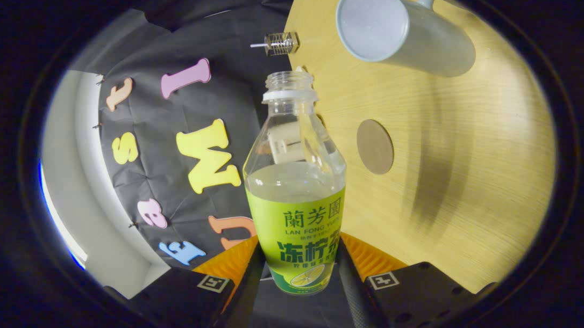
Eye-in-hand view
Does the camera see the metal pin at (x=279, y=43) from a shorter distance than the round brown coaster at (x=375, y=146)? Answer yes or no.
No.
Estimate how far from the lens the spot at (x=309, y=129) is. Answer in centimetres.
About 9.1 centimetres from the camera.
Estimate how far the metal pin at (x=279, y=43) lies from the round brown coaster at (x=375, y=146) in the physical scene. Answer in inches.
It comes to 19.1 inches.
